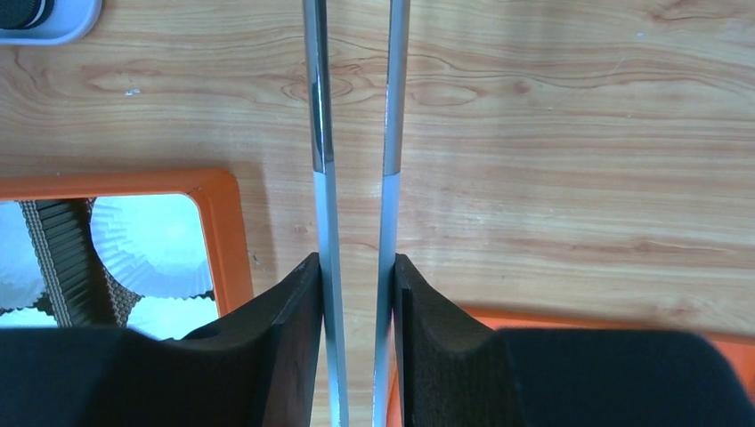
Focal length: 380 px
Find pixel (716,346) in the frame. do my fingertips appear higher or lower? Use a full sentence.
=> The fingertips are higher in the frame.
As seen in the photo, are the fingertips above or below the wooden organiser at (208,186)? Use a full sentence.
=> The fingertips appear below the wooden organiser at (208,186) in the photo.
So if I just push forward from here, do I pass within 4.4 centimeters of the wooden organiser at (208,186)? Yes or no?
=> no
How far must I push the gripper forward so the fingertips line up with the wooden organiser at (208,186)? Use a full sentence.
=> The gripper's remaining advance to be level with the wooden organiser at (208,186) is 2.9 inches.
